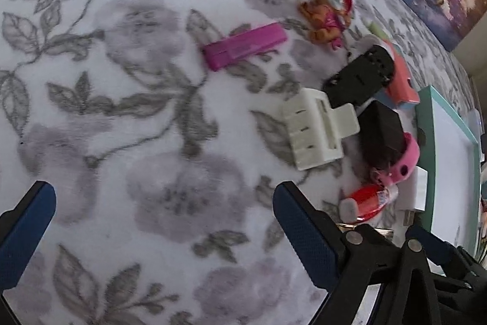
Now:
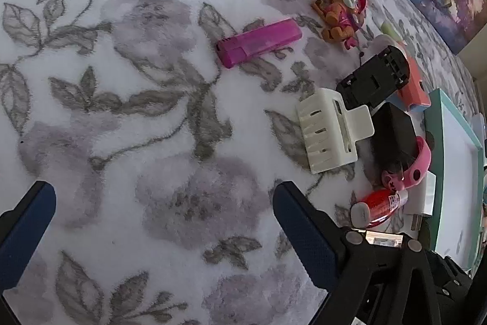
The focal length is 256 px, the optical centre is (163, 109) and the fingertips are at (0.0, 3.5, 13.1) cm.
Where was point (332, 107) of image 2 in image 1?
[315, 106]
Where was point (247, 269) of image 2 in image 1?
[235, 262]
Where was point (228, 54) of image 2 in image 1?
[214, 58]
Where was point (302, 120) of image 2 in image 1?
[287, 119]
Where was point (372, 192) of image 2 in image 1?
[360, 188]
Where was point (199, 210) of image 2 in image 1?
[188, 204]
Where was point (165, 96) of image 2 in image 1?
[154, 99]
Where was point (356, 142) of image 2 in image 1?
[342, 140]
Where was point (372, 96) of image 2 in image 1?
[357, 94]
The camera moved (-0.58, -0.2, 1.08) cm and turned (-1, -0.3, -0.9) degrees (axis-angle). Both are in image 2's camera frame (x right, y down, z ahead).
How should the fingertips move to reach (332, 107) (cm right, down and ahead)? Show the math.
In image 1: (315, 106)
Lens distortion: too large to triangulate
Depth by eye ~ 13.8 cm
Right of the camera ~ 10.8 cm
Down from the camera ~ -0.1 cm
Offset = (right, down, depth) - fingertips = (10.8, -0.1, 13.8) - (0.0, 3.5, 13.1) = (10.8, -3.6, 0.7) cm
Between the fingers? no
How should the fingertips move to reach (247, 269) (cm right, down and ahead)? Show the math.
In image 1: (235, 262)
Lens distortion: too large to triangulate
Depth by eye ~ 12.8 cm
Right of the camera ~ 5.1 cm
Down from the camera ~ 9.7 cm
Offset = (right, down, depth) - fingertips = (5.1, 9.7, 12.8) - (0.0, 3.5, 13.1) = (5.1, 6.2, -0.3) cm
Between the fingers? no
